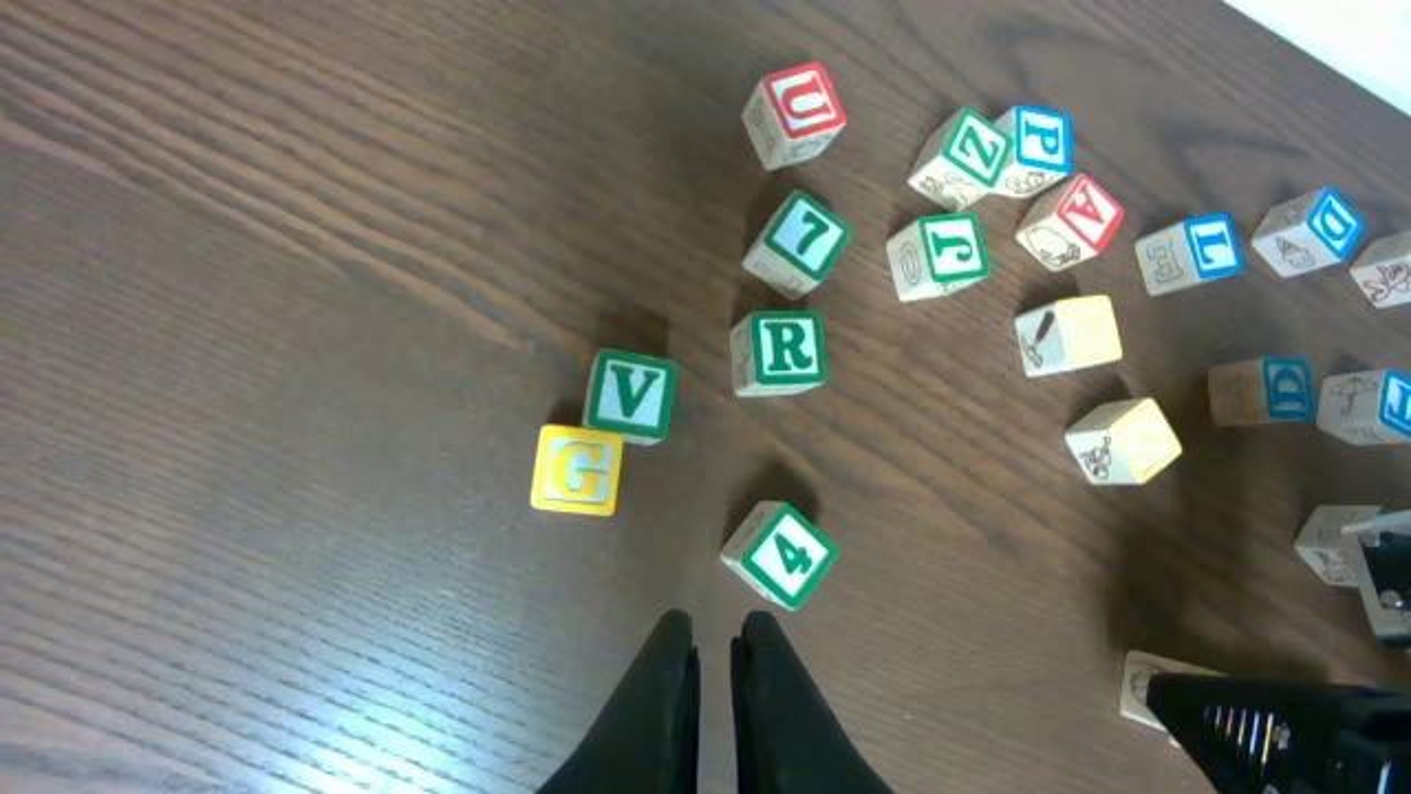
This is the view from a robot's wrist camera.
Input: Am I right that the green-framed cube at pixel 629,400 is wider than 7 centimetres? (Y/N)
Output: N
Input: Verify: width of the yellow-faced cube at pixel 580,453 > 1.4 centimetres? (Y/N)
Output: Y
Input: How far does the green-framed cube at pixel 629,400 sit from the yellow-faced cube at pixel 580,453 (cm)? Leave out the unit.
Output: 2.6
